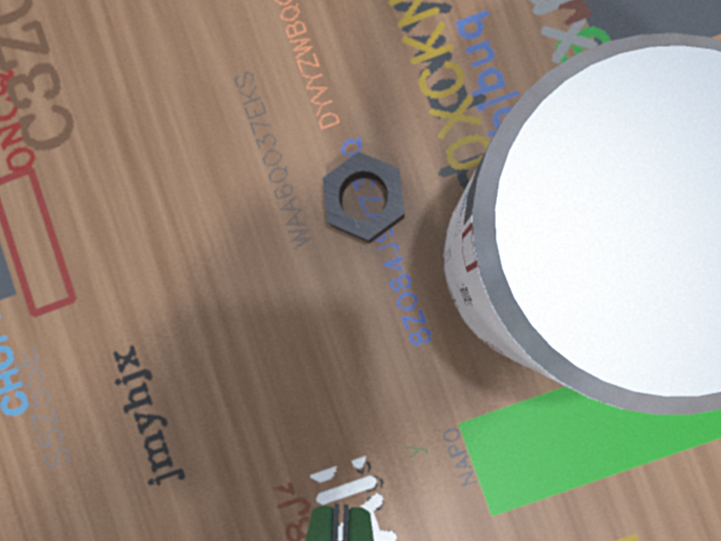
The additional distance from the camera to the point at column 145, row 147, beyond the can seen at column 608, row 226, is 120 mm.
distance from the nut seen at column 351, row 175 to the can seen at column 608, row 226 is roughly 117 mm
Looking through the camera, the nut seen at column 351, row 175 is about 238 mm away.
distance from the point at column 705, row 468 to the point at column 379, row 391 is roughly 110 mm
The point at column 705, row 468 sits 237 mm from the camera.
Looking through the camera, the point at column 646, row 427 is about 239 mm away.
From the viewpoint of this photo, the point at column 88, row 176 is 255 mm away.
